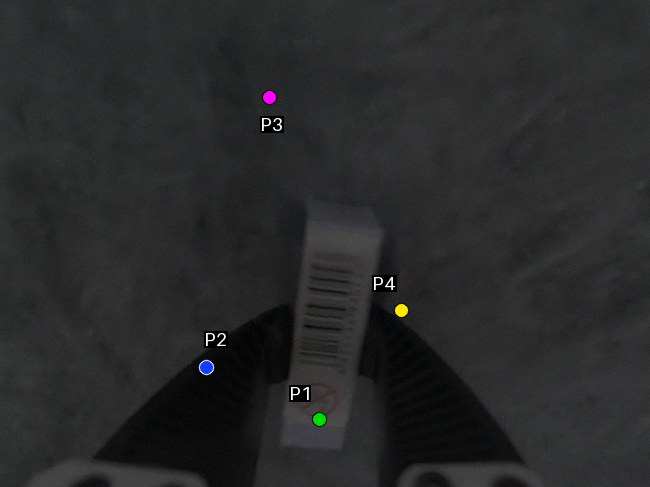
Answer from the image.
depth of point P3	0.102 m
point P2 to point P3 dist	0.059 m
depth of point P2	0.104 m
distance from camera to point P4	0.119 m
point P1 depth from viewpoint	0.120 m
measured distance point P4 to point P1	0.034 m
